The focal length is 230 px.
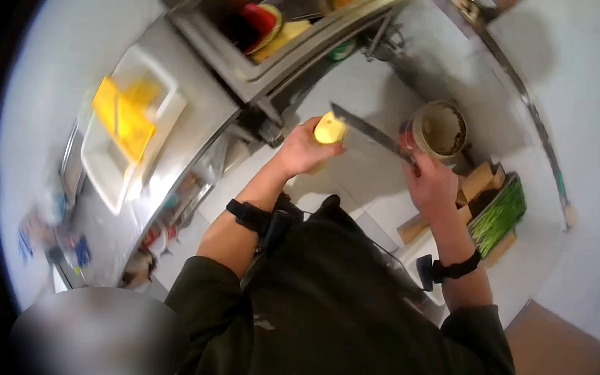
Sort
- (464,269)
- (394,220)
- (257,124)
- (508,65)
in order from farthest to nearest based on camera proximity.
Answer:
(394,220) → (257,124) → (508,65) → (464,269)

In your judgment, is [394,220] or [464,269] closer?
[464,269]

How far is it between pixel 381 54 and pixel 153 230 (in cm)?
165.4

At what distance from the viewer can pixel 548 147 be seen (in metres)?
0.512

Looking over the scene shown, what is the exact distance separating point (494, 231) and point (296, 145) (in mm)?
1280

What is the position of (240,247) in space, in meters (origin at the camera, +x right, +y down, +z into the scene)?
(-0.092, 0.090, 0.327)

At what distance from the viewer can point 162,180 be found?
599mm

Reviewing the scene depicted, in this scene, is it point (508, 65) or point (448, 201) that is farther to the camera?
point (508, 65)

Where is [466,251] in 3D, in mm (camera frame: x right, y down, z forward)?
(279, 114, 296)

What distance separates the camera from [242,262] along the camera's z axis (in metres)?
0.325

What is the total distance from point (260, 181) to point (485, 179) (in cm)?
117.7

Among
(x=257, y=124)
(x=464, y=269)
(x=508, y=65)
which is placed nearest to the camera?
(x=464, y=269)

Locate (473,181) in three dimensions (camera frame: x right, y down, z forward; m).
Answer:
(0.886, -0.023, 0.907)

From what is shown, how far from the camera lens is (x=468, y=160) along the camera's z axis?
4.007 ft

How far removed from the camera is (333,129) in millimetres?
367

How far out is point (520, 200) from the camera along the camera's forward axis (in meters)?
0.847

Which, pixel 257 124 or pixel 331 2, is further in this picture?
pixel 257 124

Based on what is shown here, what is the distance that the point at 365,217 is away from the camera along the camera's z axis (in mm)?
1338

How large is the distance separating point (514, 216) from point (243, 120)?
1.595 metres

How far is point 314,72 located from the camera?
119.5cm

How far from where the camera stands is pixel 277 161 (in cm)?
36.5

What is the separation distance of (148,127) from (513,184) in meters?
1.611

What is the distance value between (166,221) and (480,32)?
165.5cm
